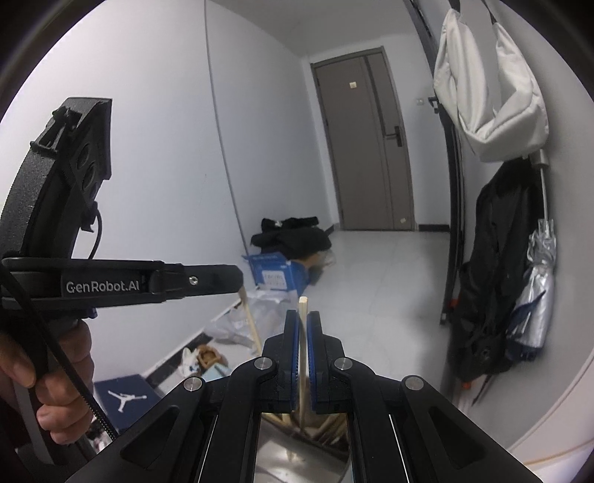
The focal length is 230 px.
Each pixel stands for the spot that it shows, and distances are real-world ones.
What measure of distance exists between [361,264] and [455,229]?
3.303 feet

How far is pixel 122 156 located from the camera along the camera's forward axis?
67.9cm

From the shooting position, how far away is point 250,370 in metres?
0.07

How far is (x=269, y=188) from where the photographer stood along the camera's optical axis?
1.59m

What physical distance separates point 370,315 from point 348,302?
18.3 cm

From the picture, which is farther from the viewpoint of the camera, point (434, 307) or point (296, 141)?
point (296, 141)

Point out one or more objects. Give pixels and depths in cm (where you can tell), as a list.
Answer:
- holder (297, 450): 14.5 cm
- umbrella (535, 290)

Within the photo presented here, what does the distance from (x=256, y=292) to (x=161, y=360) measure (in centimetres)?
67.8

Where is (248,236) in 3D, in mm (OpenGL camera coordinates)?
(-347, 138, -1418)

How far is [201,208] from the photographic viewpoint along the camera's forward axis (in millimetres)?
1096

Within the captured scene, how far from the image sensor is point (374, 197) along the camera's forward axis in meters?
2.29

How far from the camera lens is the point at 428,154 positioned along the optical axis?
1.80 m

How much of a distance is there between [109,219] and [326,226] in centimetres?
208.9

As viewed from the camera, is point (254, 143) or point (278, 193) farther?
point (278, 193)

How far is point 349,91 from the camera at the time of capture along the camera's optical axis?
6.214 feet

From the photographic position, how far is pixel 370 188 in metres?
2.27

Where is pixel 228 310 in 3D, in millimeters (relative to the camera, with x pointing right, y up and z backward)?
(-431, -304, -1260)

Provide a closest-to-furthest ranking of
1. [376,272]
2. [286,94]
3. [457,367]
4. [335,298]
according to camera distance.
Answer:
[457,367]
[335,298]
[376,272]
[286,94]
